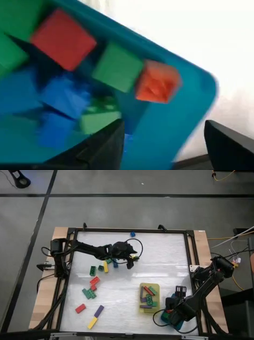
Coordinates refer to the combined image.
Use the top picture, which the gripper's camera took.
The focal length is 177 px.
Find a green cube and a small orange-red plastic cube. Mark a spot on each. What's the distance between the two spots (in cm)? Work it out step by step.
Green cube: pixel (117, 66), depth ≈ 13.4 cm
Small orange-red plastic cube: pixel (157, 82), depth ≈ 15.1 cm
Difference in the image plane ≈ 3.3 cm
Depth difference = 15.1 − 13.4 = 1.7 cm
Distance = √(difference in the image plane² + depth difference²) = √(3.3² + 1.7²) = 3.7 cm
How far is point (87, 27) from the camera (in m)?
0.13
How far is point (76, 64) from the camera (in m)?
0.13
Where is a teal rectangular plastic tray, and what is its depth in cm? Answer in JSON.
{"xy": [188, 117], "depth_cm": 14.8}
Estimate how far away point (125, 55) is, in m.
0.13
